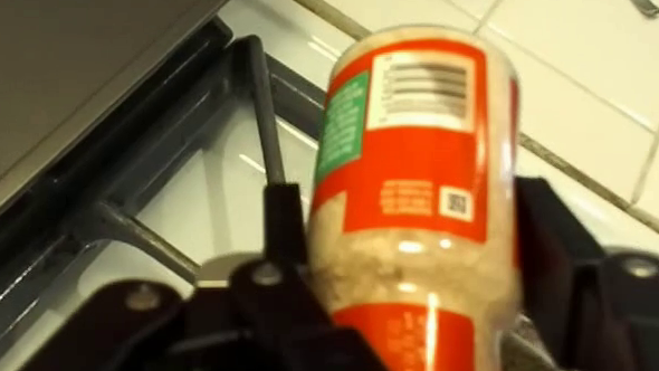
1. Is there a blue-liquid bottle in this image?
No
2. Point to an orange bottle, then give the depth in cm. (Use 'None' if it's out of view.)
(411, 169), 14.8 cm
